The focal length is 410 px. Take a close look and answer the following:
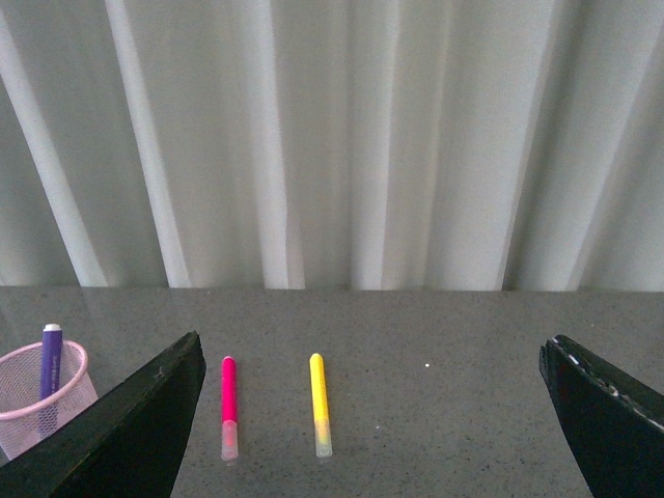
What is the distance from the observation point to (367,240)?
0.623 metres

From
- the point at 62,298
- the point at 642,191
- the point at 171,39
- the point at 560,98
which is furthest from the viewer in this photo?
the point at 62,298

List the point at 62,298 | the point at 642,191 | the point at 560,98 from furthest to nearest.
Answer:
the point at 62,298 > the point at 642,191 > the point at 560,98

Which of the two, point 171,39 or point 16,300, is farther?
point 16,300

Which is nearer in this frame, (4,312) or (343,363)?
(343,363)

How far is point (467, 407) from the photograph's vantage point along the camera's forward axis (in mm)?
448

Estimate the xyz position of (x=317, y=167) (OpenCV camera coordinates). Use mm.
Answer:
(-21, -124, 591)

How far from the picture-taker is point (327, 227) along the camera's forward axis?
0.648m

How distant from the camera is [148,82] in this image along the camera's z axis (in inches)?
19.74

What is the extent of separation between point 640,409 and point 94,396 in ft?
1.485

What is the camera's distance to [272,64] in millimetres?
484

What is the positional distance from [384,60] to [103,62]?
0.363 meters

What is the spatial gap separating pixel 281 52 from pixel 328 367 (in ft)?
1.248

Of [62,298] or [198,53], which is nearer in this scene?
[198,53]

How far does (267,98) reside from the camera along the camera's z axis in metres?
0.511

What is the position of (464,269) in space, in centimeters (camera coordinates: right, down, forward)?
(20.9, 2.4, 65.5)

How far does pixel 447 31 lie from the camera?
49.5cm

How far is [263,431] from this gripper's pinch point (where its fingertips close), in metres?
0.369

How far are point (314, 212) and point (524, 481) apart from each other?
1.375 ft

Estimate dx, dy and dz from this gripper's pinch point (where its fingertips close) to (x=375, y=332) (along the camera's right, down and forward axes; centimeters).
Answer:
(5.0, 8.4, 46.2)

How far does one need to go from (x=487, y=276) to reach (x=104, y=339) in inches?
22.20

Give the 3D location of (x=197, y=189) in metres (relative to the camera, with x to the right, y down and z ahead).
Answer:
(-0.195, -0.094, 0.598)

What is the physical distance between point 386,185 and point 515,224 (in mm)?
217

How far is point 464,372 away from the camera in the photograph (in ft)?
1.619

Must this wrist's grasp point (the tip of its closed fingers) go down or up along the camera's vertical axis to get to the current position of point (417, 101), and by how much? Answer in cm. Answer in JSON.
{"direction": "up", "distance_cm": 22.0}

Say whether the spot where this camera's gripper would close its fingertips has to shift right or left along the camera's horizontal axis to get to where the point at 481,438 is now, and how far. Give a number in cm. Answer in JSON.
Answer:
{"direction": "right", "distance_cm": 14.3}

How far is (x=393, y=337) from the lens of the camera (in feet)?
1.814
